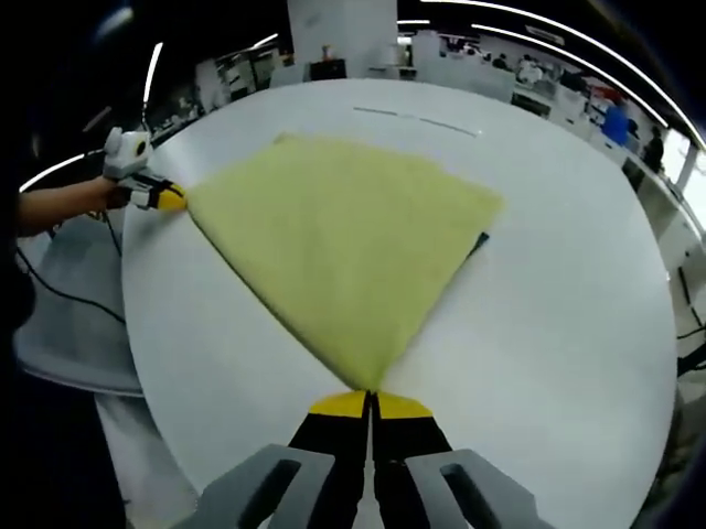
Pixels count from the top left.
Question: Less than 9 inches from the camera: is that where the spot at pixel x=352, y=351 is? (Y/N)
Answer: Y

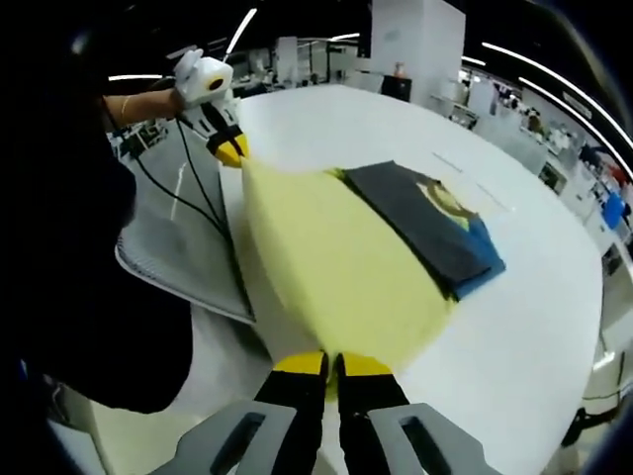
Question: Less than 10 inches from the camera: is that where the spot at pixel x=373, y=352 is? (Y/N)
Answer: Y

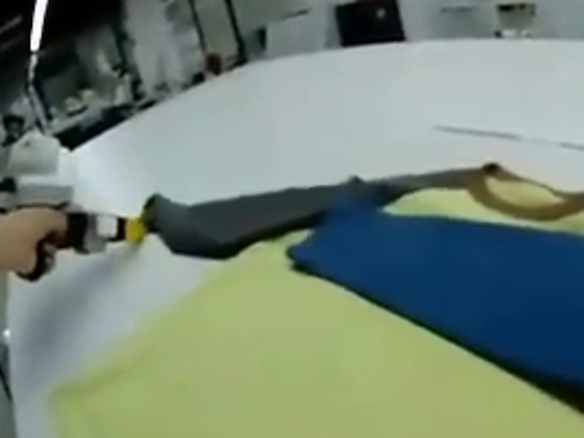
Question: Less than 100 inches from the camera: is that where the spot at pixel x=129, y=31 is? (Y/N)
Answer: N

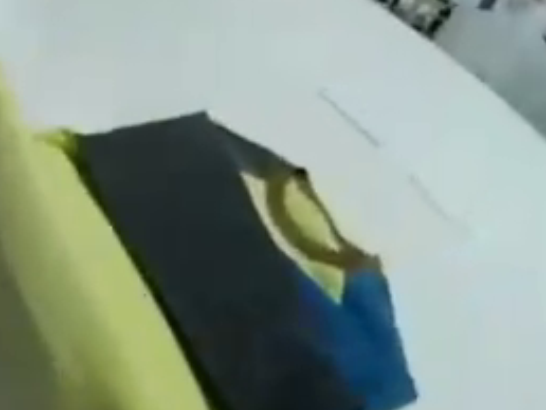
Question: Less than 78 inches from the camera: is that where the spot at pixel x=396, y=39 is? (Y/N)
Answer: Y

